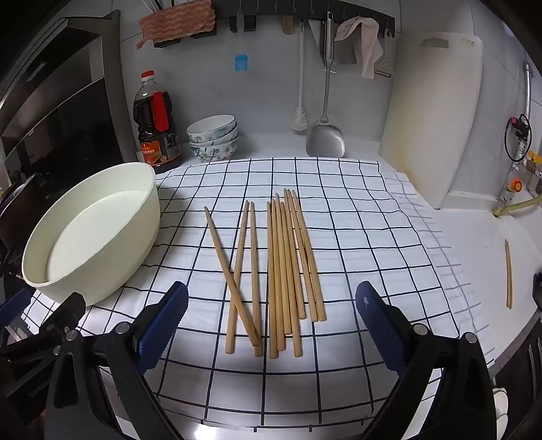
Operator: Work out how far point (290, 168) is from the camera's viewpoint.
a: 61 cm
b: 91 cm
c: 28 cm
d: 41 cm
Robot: d
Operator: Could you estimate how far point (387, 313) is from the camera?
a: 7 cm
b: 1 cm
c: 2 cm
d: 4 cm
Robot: a
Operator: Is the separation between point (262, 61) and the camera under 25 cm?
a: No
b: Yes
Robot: a
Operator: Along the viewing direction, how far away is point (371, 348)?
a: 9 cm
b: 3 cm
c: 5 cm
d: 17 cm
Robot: d
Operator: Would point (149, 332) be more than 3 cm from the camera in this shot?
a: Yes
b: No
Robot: a
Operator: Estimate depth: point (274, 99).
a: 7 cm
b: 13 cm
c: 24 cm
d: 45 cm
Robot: d
